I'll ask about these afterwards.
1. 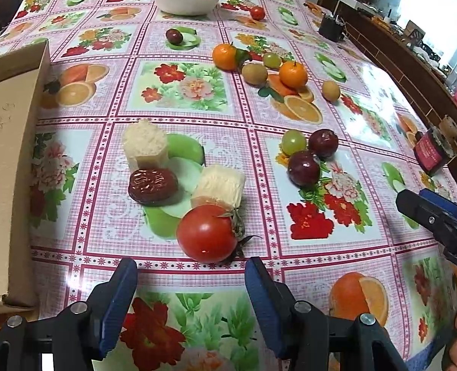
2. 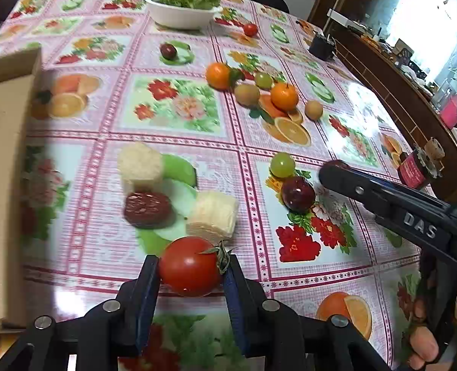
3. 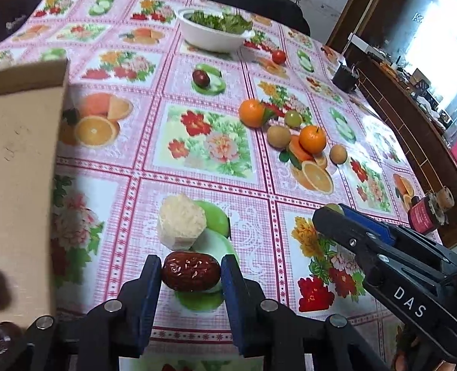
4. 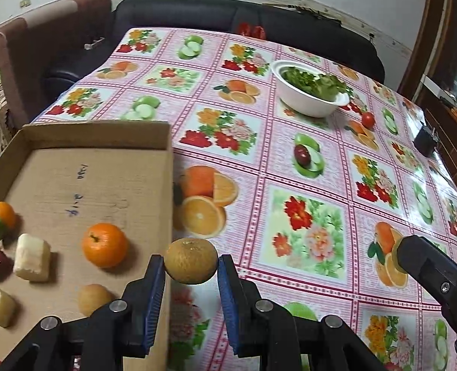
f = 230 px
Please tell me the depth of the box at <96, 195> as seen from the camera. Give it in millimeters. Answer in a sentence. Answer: The box at <96, 195> appears at a camera distance of 207 millimetres.
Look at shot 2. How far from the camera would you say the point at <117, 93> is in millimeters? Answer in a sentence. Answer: Relative to the camera, the point at <117, 93> sits at a depth of 211 millimetres.
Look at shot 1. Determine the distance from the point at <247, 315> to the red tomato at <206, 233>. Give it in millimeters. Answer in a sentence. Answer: The red tomato at <206, 233> lies at a distance from the point at <247, 315> of about 56 millimetres.
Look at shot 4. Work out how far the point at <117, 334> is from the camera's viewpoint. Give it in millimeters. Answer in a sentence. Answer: The camera is separated from the point at <117, 334> by 59 millimetres.
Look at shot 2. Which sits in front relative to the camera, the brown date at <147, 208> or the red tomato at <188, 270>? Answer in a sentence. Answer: The brown date at <147, 208> and the red tomato at <188, 270> differ in depth, and the closer of them is the red tomato.
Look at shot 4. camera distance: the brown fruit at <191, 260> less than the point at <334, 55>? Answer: yes
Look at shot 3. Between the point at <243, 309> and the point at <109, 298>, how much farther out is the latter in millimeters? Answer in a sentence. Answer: The depth gap between the point at <243, 309> and the farther point at <109, 298> is 43 millimetres.
